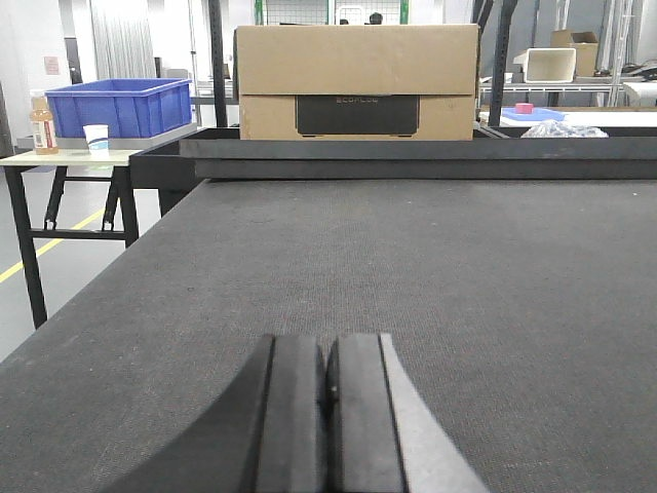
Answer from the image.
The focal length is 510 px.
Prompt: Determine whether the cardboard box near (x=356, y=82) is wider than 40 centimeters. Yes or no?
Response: no

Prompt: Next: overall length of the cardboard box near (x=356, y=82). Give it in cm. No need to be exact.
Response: 46 centimeters

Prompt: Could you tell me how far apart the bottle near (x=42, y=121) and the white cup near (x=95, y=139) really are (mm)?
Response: 174 millimeters

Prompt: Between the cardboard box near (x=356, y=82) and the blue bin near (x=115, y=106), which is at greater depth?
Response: the blue bin

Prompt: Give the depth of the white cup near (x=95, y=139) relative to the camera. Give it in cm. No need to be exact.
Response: 151 centimeters

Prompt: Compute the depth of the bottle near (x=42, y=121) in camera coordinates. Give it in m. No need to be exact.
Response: 1.52 meters

